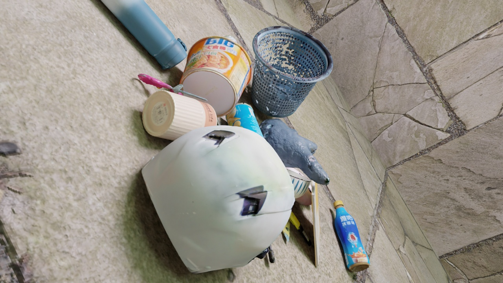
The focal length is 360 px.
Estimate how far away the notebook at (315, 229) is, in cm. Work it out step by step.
Opposite edges: (313, 181), (317, 267)
True span across the view: about 21.4 cm
Span in the image = sqrt((317 - 313)^2 + (267 - 181)^2) = 86 px
Distance from the camera = focal length * true span / span in the image = 360 * 21.4 / 86 = 89.6 cm
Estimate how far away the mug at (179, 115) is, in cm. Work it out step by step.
Opposite edges: (144, 104), (216, 125)
True span across the view: about 13.4 cm
Span in the image = sqrt((216 - 144)^2 + (125 - 104)^2) = 75 px
Distance from the camera = focal length * true span / span in the image = 360 * 13.4 / 75 = 64.3 cm
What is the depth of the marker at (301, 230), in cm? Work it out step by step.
Opposite edges: (290, 215), (310, 245)
True span across the view: about 8.8 cm
Span in the image = sqrt((310 - 290)^2 + (245 - 215)^2) = 36 px
Distance from the camera = focal length * true span / span in the image = 360 * 8.8 / 36 = 88.0 cm
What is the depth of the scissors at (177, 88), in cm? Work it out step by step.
Opposite edges: (140, 80), (206, 99)
True span across the view: about 12.8 cm
Span in the image = sqrt((206 - 140)^2 + (99 - 80)^2) = 69 px
Distance from the camera = focal length * true span / span in the image = 360 * 12.8 / 69 = 66.8 cm
